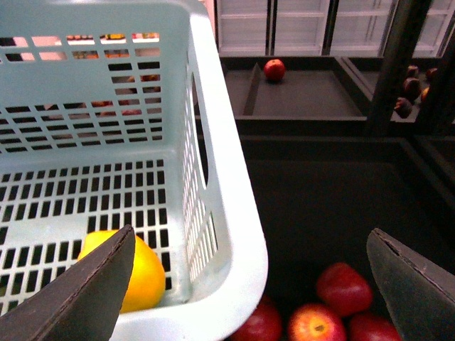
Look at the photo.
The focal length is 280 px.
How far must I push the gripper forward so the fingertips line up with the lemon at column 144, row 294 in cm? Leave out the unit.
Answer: 8.0
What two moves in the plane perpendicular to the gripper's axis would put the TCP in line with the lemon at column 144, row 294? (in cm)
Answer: left by 7.9; down by 13.9
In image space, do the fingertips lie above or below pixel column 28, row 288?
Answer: above
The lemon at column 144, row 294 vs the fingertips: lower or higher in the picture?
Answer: lower
